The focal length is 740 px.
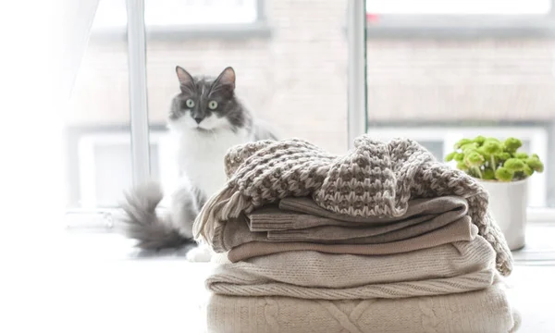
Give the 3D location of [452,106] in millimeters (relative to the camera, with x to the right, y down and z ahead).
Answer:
(405, -138, 1705)

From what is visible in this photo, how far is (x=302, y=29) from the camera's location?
1.67 meters

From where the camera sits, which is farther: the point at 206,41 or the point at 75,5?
the point at 206,41

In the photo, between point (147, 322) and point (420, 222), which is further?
point (147, 322)

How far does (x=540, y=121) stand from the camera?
1700 mm

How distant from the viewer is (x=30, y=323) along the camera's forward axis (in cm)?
110

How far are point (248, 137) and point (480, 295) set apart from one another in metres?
0.74

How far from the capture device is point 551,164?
5.63 feet

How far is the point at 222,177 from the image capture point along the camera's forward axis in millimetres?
1493

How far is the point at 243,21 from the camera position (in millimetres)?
1701

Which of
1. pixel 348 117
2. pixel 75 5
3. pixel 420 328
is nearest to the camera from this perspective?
pixel 420 328

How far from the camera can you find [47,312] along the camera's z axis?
114 cm

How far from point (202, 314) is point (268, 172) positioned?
0.26 meters

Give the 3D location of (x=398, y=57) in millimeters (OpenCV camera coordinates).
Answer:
(275, -248, 1684)

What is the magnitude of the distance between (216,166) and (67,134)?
1.59ft

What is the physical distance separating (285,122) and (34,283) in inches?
28.1

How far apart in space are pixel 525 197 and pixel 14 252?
93 centimetres

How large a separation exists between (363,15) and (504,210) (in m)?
0.53

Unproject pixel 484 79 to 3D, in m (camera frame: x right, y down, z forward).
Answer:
(0.47, -0.20, 1.68)

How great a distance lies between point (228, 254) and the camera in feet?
2.98

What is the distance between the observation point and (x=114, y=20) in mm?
1700

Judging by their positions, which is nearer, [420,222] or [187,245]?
[420,222]

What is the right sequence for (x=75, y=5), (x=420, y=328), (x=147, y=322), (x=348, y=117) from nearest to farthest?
(x=420, y=328) → (x=147, y=322) → (x=75, y=5) → (x=348, y=117)
